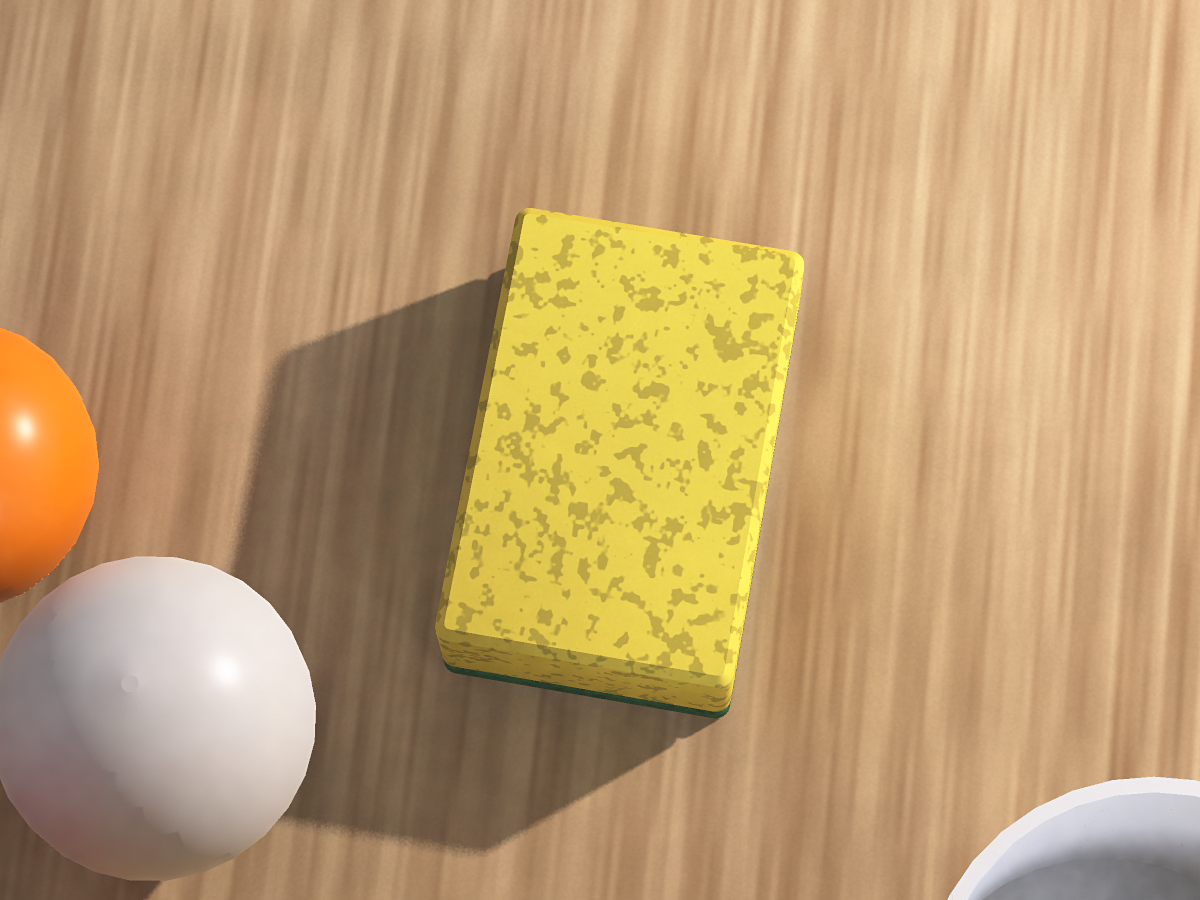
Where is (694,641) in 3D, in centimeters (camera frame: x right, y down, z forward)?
(1.9, 4.0, 72.0)

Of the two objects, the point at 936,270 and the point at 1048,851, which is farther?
the point at 936,270

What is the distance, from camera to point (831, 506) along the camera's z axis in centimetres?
76.4

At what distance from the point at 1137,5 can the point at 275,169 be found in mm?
199

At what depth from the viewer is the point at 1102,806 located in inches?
26.50

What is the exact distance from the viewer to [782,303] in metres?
0.740

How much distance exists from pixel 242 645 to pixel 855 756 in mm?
139

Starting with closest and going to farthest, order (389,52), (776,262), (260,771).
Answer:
1. (260,771)
2. (776,262)
3. (389,52)

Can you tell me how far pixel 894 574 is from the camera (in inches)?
29.90

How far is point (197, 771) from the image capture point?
2.261 ft

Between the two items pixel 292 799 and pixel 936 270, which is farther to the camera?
pixel 936 270

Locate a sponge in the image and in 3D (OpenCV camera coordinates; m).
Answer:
(620, 463), at (0.004, 0.003, 0.731)

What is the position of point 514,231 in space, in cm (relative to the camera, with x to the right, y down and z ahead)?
(-1.8, -4.7, 74.7)

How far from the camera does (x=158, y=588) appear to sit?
700 mm

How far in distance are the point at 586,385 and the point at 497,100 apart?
0.289 ft

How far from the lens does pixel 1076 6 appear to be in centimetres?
79.5

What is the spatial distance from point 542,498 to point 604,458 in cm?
1.6

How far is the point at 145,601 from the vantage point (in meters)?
0.697
